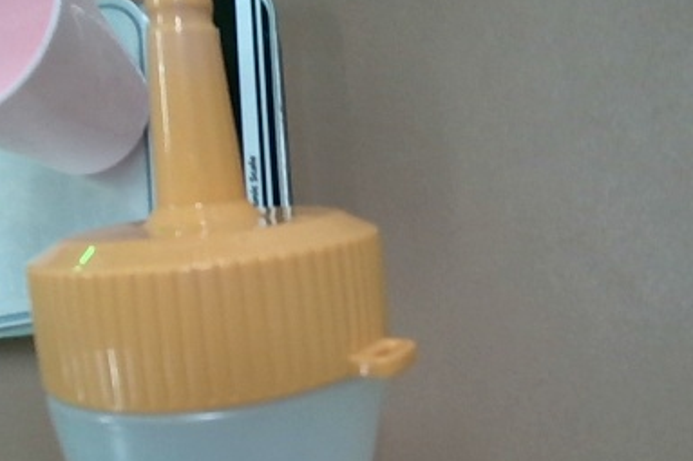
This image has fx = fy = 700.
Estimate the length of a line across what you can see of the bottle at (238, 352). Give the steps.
Real size ≈ 5.3 cm
Endpoints: (50, 395), (383, 319)
Size in pixels = √((383 − 50)² + (395 − 319)²) = 342 px
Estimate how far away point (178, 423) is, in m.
0.101
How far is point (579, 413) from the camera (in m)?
0.275
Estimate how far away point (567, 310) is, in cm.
28.0
